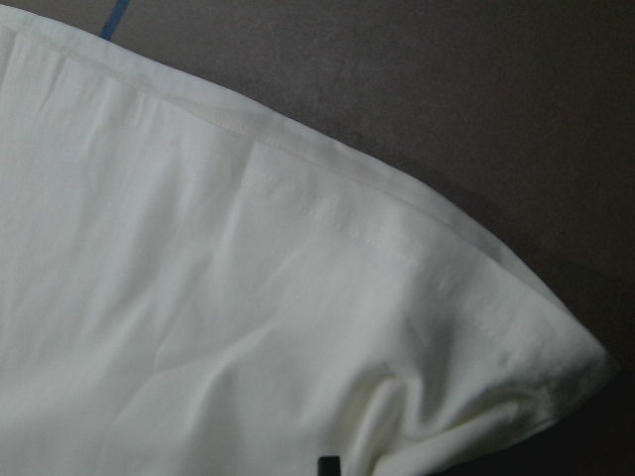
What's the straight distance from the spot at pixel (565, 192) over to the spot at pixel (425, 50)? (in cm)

7.8

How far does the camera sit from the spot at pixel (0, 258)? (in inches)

10.6

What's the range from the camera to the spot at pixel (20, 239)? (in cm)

26.6

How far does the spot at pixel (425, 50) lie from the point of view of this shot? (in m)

0.183

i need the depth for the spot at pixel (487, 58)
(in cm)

17.1

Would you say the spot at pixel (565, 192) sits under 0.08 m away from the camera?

No.

